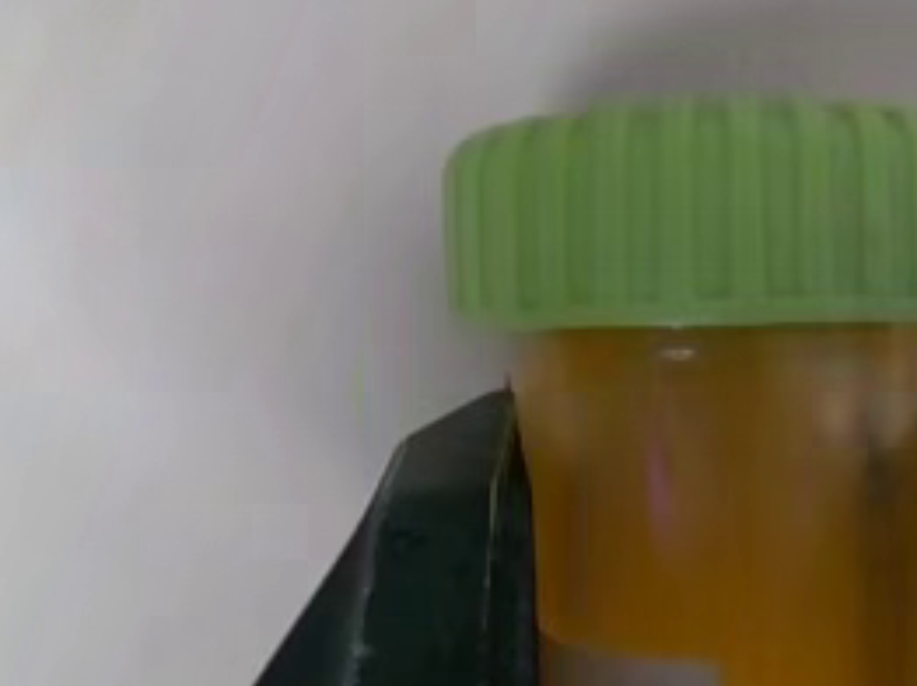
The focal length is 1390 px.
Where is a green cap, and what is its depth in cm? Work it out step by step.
Pixel: (722, 211)
Edge pixels: (717, 99), (720, 323)
Apparent span = √((720 - 717)² + (323 - 99)²) = 224 px
Actual span ≈ 1.2 cm
Depth = focal length × actual span / apparent span = 1390 × 1.2 / 224 = 7.4 cm
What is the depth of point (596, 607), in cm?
8.1
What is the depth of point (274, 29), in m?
0.103
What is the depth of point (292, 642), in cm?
6.9
